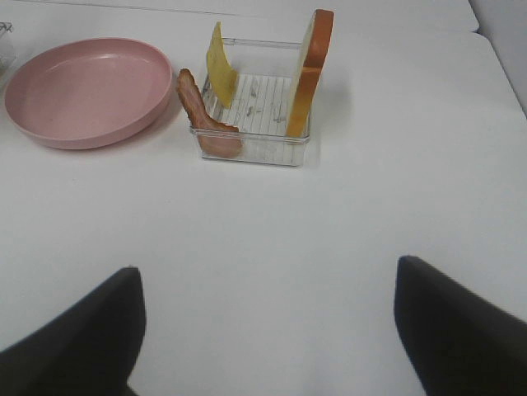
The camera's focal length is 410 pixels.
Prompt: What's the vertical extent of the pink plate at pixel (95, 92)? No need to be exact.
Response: 0.03 metres

